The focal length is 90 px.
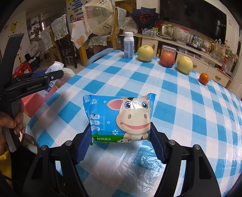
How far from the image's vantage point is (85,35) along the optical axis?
40.17 inches

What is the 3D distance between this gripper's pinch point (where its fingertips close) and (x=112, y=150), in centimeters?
6.7

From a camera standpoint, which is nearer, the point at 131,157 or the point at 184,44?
the point at 131,157

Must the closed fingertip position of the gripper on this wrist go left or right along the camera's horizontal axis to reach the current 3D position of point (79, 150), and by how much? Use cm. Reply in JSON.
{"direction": "left", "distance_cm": 3.8}

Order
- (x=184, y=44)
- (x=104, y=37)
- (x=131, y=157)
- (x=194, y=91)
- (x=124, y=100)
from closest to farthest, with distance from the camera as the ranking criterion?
(x=124, y=100)
(x=131, y=157)
(x=194, y=91)
(x=184, y=44)
(x=104, y=37)

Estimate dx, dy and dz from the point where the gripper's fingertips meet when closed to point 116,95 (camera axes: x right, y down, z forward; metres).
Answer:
(-0.016, -0.051, 0.127)

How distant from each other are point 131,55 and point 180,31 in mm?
1082

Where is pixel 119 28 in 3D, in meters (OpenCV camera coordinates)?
(-0.032, -1.100, 1.114)

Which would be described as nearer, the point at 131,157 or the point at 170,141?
the point at 170,141

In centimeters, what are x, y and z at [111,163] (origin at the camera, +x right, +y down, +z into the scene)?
(-1.9, 11.3, 13.9)

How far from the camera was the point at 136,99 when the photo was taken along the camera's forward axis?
4.44 inches

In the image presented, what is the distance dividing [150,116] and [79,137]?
84mm

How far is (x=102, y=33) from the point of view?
1116mm

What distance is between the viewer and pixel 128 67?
0.363m

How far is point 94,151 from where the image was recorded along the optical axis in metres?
0.154

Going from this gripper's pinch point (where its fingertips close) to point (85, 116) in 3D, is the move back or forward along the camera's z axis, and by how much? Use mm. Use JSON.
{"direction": "forward", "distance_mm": 79}

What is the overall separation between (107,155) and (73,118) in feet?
0.408

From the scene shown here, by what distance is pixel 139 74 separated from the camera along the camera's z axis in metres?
0.326

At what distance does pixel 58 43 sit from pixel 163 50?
1.683 m

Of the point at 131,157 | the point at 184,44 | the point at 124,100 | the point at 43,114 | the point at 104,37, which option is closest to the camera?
the point at 124,100

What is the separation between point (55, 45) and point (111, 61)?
1.487 metres

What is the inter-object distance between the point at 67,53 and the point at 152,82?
5.887 feet

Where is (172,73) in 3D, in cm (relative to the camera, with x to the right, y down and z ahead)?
(21.5, -11.3, 33.8)

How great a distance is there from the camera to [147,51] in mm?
363

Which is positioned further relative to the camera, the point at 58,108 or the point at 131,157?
the point at 58,108

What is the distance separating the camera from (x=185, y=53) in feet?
3.209

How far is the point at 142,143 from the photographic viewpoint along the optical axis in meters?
0.164
